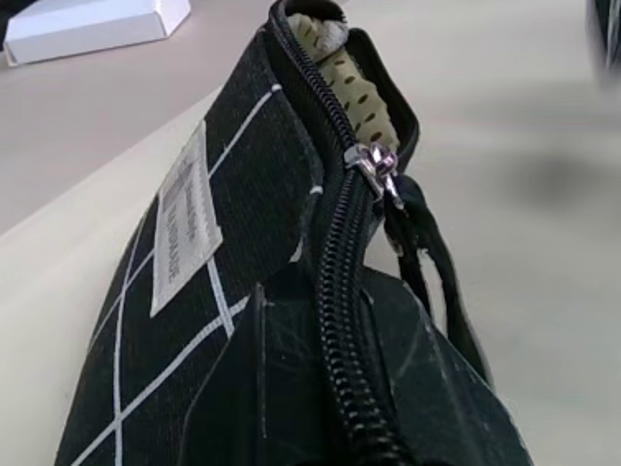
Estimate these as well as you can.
Input: Point (593, 325) is it farther from camera than point (376, 18)? Return JSON.
Output: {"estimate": false}
Input: What is the direct line distance between point (559, 397) and point (532, 190) (inches)? A rough figure will do. Return JSON.
Output: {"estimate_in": 4}
Input: the depth at point (559, 397) (inches)? A rough figure will do. Return JSON.
Output: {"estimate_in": 7}
Input: What's the camera's distance to point (532, 190) (inches)? A rough figure will do. Return JSON.
Output: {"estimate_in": 10}
Input: does the camera sit more than 20 in from point (157, 214)
Return JSON.
Output: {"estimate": false}
Input: How far from point (289, 461) is point (376, 18) (inches)? A rough figure will do. Return JSON.
Output: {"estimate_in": 19}
